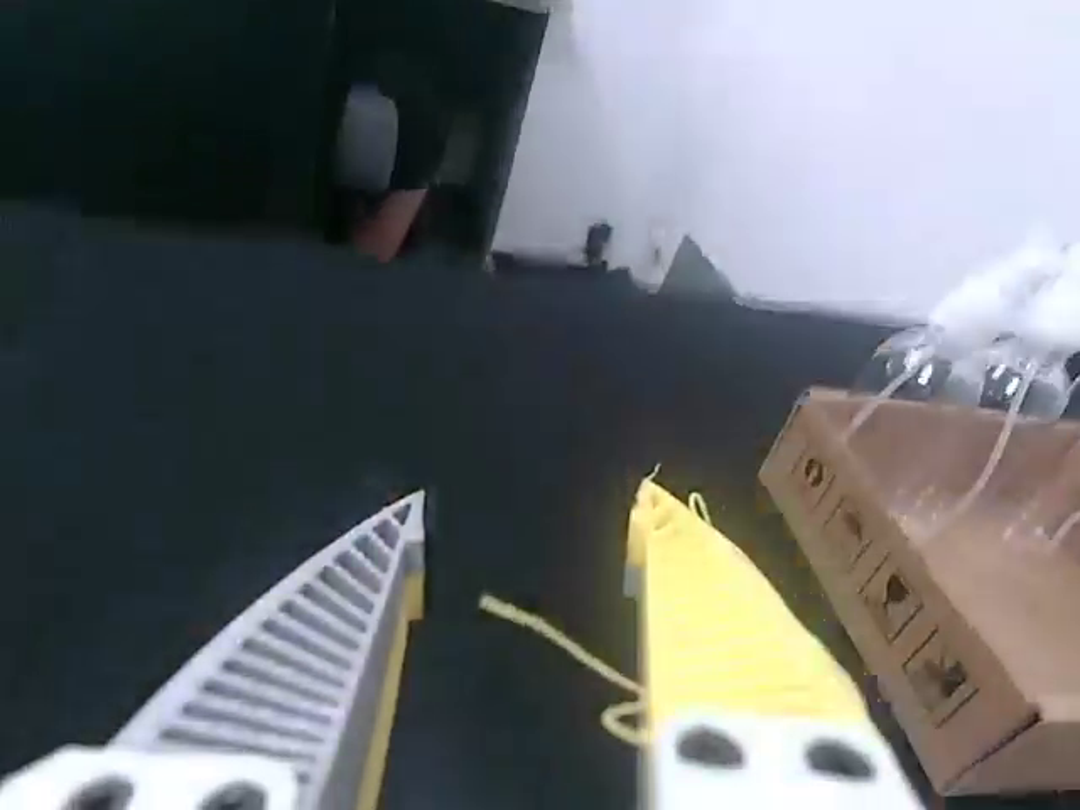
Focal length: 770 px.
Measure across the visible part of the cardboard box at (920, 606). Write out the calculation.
Real size: about 13.6 cm
Edge pixels: (920, 404), (920, 760)
Size in pixels = 760 - 404 = 356 px
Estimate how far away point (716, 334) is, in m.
0.493
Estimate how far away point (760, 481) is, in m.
0.377
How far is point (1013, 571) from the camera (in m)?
0.363
